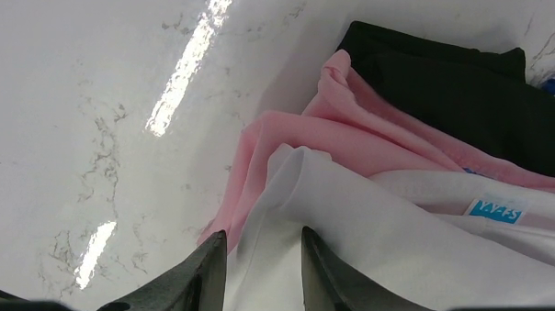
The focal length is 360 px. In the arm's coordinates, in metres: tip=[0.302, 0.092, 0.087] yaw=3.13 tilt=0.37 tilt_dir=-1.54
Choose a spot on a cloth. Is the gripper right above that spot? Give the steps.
Cloth: pixel (458, 92)
Where the gripper would land: (262, 239)
Error right in the image ≈ 0.087 m
Error up in the image ≈ 0.050 m
Image right, in the arm's axes = (cos(yaw), sin(yaw)) = (cos(3.13), sin(3.13)) = (-1.000, 0.012)
Image up, in the arm's axes = (-sin(yaw), cos(yaw)) = (-0.012, -1.000)
Move = error right × image right + error up × image up = 0.087 × (-1.000, 0.012) + 0.050 × (-0.012, -1.000) = (-0.088, -0.049) m
Goal = tip + move = (0.302, 0.092) + (-0.088, -0.049) = (0.214, 0.043) m
Distance to move = √((-0.088)² + (-0.049)²) = 0.101 m
Lined up (within 0.02 m)? 0.101 ≥ 0.02, so no
